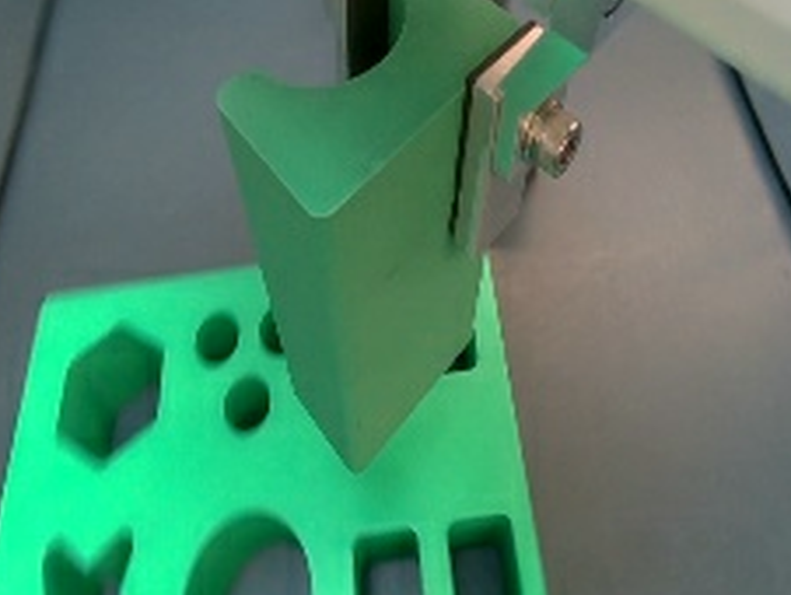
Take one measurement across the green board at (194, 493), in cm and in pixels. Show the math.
True size ≈ 22.8 cm
Edge pixels: (5, 493), (526, 493)
Size in pixels = 526 − 5 = 521 px
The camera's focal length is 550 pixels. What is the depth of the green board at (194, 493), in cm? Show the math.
Distance from the camera = focal length × true size ÷ size in pixels = 550 × 22.8 ÷ 521 = 24.1 cm
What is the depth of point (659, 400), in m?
0.293
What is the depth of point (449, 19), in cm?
12.2
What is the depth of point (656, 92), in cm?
37.8
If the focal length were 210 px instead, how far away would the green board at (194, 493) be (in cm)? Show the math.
Distance from the camera = focal length × true size ÷ size in pixels = 210 × 22.8 ÷ 521 = 9.2 cm
